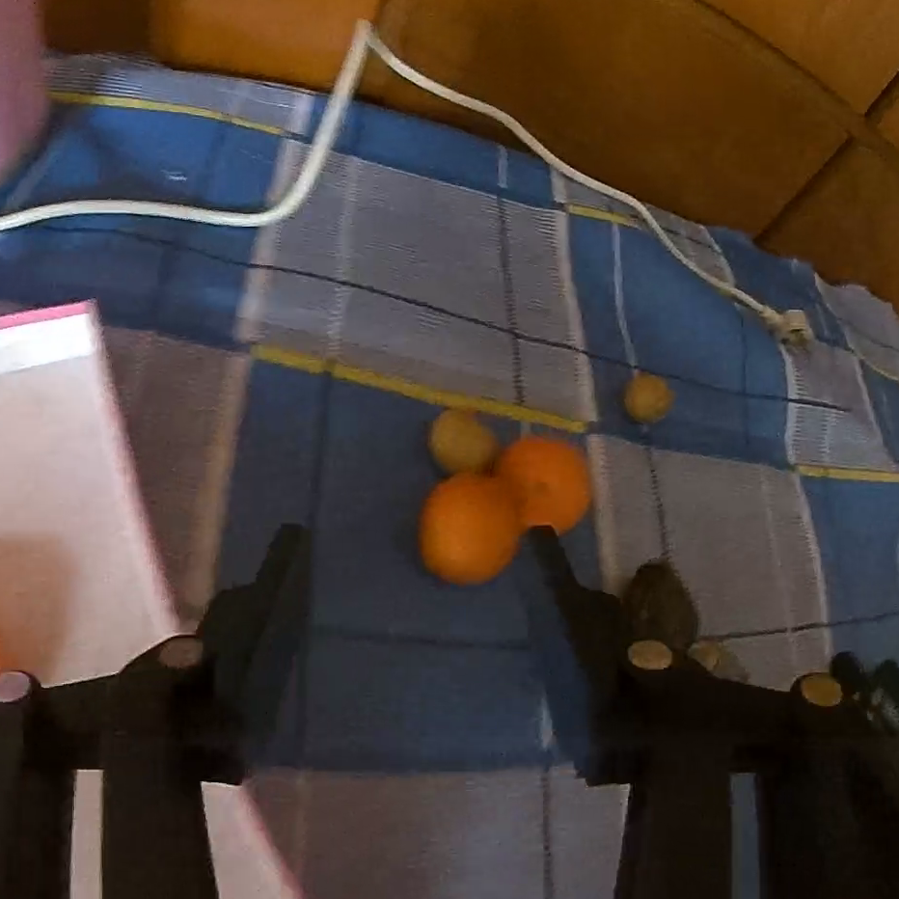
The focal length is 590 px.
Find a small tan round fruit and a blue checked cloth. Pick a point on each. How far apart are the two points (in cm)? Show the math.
Small tan round fruit: at (465, 444), depth ≈ 24.0 cm
Blue checked cloth: at (824, 509), depth ≈ 32.8 cm
Offset across the image ≈ 26.6 cm
Depth offset = 32.8 - 24.0 = 8.8 cm
Straight-line distance = √(offset across the image² + depth offset²) = √(26.6² + 8.8²) = 28.0 cm
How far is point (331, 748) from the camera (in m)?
0.171
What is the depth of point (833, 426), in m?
0.346
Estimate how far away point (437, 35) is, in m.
0.345
